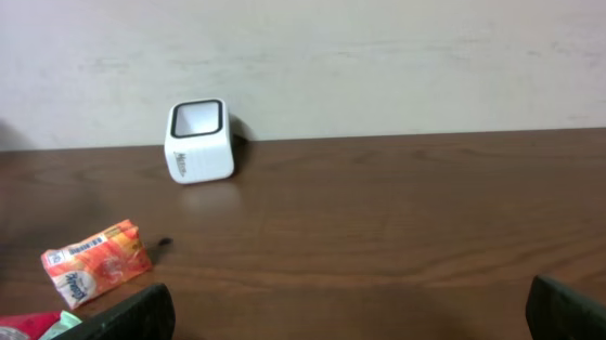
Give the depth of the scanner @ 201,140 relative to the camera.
Around 0.47m.
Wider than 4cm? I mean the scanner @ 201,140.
yes
